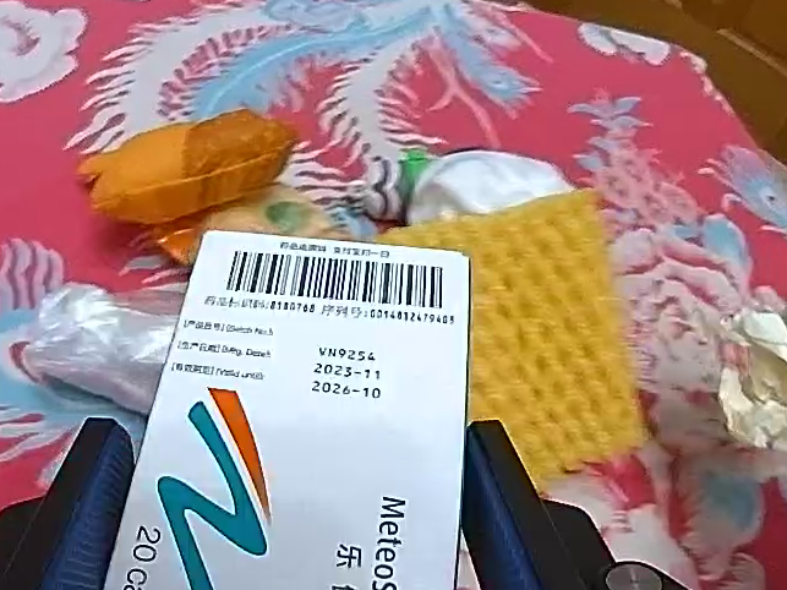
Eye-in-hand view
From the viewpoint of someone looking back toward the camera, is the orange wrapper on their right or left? right
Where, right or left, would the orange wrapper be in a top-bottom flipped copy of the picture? left
